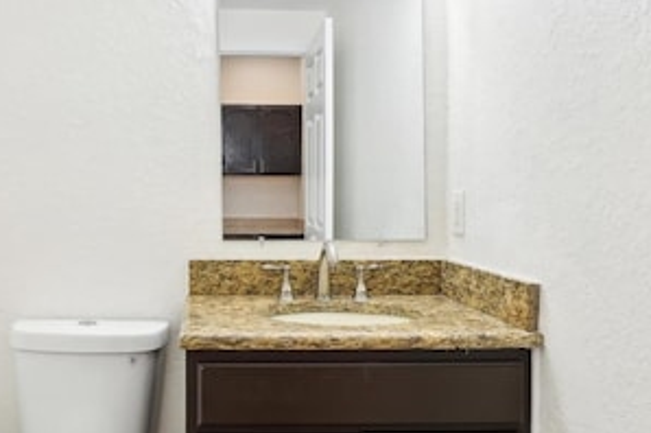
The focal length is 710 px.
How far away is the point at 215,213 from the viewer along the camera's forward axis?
7.01 ft

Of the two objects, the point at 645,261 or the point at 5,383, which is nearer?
the point at 645,261

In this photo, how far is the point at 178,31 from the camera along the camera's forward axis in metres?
2.09

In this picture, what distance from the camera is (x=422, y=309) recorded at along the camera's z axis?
6.62ft

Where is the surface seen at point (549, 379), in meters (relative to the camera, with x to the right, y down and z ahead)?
(0.46, 0.35, 1.63)

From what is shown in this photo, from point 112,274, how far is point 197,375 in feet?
2.13

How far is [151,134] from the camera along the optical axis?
2084 mm

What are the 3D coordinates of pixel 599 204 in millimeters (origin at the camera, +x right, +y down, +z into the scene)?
(489, -24, 1404)

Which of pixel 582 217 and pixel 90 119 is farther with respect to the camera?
pixel 90 119

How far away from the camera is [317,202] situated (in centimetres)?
219

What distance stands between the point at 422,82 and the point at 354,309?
0.73 metres

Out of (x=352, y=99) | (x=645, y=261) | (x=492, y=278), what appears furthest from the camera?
(x=352, y=99)

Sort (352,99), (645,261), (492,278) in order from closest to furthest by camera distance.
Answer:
(645,261)
(492,278)
(352,99)

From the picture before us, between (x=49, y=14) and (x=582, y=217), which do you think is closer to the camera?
(x=582, y=217)

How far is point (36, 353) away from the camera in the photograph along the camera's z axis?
72.5 inches

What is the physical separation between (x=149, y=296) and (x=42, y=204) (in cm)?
43

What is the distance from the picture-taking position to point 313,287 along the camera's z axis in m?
2.17

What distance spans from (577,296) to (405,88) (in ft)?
3.16

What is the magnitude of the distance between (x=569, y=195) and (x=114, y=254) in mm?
1258

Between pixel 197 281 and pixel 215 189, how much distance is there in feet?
0.94

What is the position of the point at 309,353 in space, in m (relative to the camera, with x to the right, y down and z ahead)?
(-0.04, 0.30, 1.60)

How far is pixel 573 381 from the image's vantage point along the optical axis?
1516 millimetres

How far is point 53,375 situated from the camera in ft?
6.05
